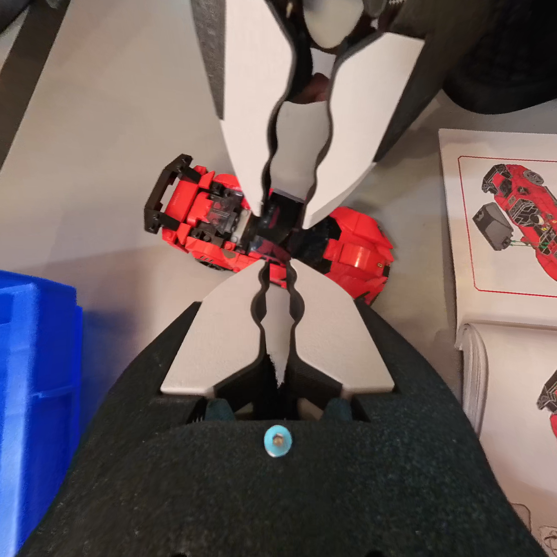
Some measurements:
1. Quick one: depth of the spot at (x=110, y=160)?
approximately 223mm
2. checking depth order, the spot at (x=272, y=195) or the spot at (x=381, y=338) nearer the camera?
the spot at (x=381, y=338)
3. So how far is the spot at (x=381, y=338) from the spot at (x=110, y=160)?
approximately 277mm
